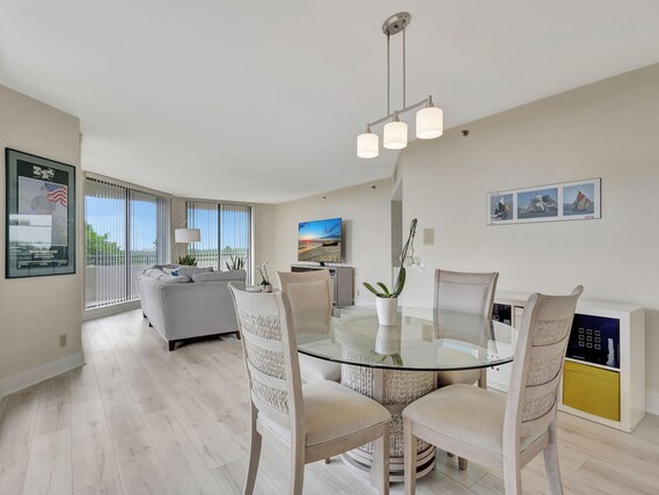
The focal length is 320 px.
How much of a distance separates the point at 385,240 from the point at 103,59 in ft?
15.4

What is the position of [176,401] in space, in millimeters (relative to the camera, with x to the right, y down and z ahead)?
(-1173, 1186, 2513)

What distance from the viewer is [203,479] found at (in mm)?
1660

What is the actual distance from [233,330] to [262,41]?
3.31 m

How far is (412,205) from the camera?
12.6 feet

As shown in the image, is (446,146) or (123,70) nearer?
(123,70)

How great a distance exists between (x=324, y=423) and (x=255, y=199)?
775 centimetres

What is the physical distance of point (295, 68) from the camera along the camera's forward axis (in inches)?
91.1

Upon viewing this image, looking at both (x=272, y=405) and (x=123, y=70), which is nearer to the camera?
(x=272, y=405)

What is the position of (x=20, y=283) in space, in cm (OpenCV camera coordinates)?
(-257, 30, 274)

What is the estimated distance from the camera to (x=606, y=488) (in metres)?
1.57

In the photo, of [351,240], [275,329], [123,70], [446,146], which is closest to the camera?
[275,329]

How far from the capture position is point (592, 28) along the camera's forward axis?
187 centimetres

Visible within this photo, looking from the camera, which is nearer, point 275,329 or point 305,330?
point 275,329

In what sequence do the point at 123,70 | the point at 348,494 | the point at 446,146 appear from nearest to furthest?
the point at 348,494, the point at 123,70, the point at 446,146

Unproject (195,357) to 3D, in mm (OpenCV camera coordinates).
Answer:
(-1446, 1189, 3523)

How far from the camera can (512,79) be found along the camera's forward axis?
8.00 feet

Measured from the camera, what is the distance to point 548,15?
1759 mm

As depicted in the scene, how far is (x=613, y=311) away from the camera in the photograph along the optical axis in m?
2.14

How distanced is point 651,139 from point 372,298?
4.70m

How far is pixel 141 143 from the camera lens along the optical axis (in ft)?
12.8

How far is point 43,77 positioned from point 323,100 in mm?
2115

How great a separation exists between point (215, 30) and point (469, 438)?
7.88 feet
